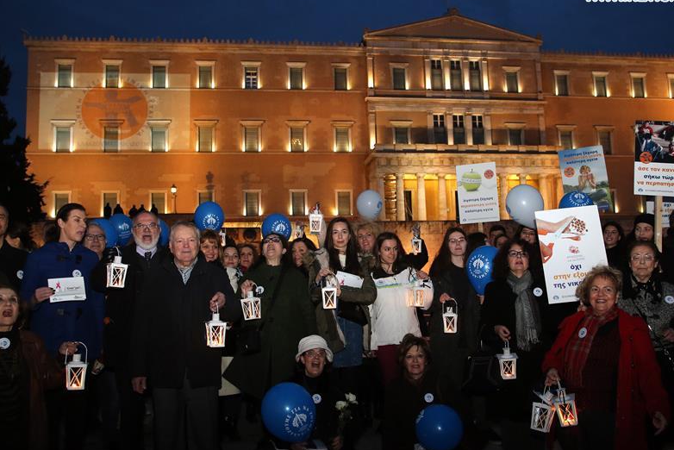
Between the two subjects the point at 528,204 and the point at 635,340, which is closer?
the point at 635,340

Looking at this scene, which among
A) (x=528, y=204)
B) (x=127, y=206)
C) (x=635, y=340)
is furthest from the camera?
(x=127, y=206)

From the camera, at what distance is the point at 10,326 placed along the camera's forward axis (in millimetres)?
3962

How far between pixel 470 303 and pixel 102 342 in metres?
3.40

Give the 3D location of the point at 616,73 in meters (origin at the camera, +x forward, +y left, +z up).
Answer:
(36.91, -17.40, 9.41)

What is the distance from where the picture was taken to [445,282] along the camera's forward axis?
5832 mm

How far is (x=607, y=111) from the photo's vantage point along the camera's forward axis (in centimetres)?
3644

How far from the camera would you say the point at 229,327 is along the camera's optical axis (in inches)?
184

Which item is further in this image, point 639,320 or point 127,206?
point 127,206

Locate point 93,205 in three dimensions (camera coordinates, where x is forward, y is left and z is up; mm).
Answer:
(31430, 13033, 1037)

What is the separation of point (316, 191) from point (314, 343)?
1135 inches

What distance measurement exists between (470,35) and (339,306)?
3264 cm

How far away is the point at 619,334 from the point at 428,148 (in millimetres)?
28590

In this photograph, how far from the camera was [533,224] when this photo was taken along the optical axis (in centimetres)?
718

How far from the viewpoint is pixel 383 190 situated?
31449mm

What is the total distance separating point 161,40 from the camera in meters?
33.0

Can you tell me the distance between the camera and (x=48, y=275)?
16.1 feet

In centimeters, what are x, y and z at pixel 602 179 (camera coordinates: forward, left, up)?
(995, -447, 76)

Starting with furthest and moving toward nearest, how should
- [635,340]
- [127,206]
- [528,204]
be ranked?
[127,206] → [528,204] → [635,340]

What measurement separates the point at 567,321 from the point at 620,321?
37 cm

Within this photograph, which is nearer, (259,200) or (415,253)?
(415,253)

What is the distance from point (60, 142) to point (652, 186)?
102 ft

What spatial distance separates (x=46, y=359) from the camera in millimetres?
4090
